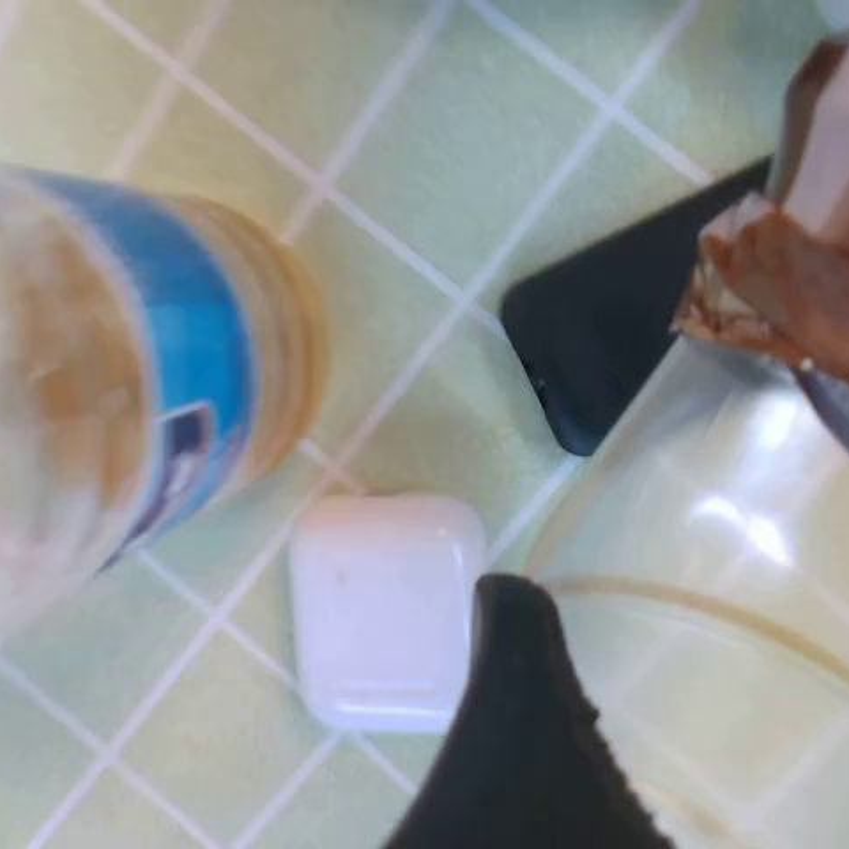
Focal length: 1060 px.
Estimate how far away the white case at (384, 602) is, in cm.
23.5
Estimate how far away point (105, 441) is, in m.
0.131
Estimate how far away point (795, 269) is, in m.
0.107
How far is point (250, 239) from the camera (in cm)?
20.3
